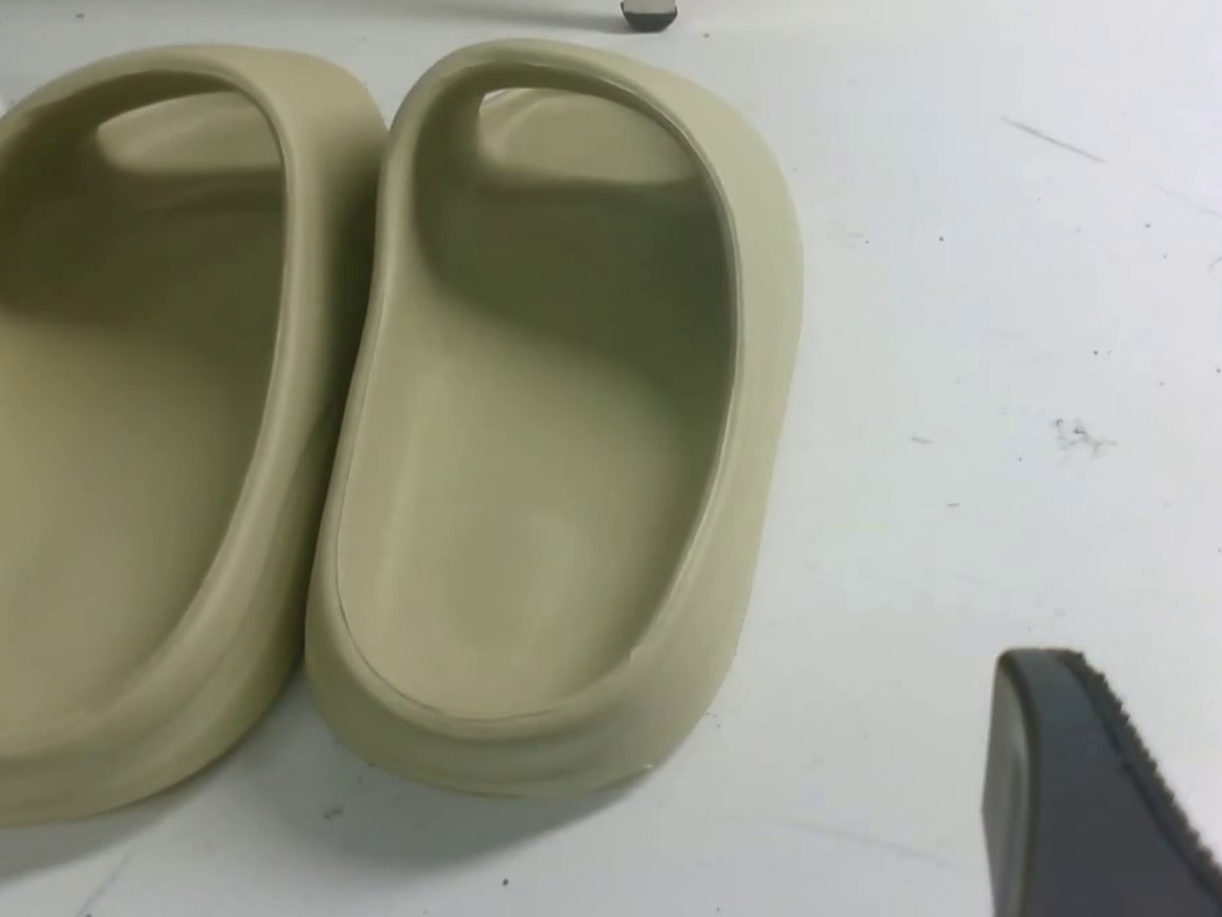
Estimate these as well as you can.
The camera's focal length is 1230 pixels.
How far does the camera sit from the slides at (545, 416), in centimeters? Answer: 30.1 centimeters
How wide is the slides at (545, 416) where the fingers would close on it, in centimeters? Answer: 9.7 centimeters
